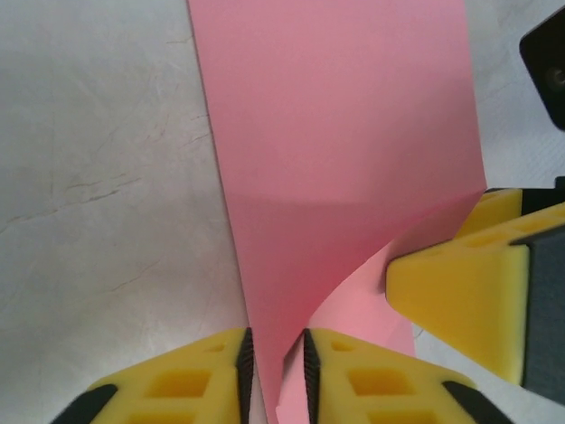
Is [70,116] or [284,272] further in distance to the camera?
[284,272]

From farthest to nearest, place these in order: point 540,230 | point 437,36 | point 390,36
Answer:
point 437,36 > point 390,36 > point 540,230

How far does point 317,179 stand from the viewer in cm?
14.5

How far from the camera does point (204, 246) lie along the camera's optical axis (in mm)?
122

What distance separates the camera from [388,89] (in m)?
0.167

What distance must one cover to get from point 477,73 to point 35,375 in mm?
274

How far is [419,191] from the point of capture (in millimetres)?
176

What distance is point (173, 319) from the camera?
0.115m

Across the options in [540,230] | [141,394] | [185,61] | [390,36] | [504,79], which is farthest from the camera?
[504,79]

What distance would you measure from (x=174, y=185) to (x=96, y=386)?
0.218ft

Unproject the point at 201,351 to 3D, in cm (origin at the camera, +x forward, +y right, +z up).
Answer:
(7.6, -1.7, -3.0)

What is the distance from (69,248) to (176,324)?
41 millimetres

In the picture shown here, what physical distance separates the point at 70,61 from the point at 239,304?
94mm

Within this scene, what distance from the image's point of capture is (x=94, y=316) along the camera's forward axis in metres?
0.102

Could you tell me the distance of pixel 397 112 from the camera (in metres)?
0.169

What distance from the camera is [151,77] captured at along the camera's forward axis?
11.1 centimetres

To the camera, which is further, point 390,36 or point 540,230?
point 390,36

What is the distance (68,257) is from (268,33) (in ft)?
0.344

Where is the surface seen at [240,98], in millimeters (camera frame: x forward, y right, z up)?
(129, -15, 41)

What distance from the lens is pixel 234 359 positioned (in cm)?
7.2

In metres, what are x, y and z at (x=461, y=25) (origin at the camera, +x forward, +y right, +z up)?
(0.208, 0.105, 0.109)

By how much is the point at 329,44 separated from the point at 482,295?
4.44 inches

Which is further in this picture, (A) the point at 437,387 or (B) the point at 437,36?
(B) the point at 437,36
